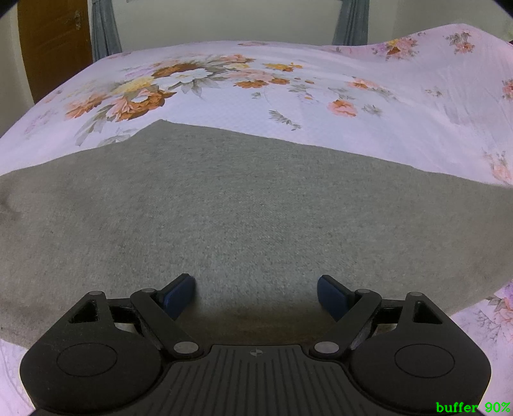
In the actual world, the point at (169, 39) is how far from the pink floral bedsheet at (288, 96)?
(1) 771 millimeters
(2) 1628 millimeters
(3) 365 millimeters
(2)

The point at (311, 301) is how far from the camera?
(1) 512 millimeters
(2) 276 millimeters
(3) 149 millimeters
(3)

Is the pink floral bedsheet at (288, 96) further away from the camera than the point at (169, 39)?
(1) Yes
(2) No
(2)

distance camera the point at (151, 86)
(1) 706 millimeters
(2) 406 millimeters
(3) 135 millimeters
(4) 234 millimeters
(2)

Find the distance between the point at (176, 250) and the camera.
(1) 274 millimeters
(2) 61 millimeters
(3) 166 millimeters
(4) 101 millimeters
(3)

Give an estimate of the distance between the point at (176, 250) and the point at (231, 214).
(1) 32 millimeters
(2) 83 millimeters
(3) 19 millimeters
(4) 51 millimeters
(4)

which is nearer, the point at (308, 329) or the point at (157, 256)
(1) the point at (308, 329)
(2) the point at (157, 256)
(1)

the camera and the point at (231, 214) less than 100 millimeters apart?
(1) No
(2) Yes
(1)

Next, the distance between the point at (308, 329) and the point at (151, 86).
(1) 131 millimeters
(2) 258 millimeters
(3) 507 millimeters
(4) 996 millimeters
(3)

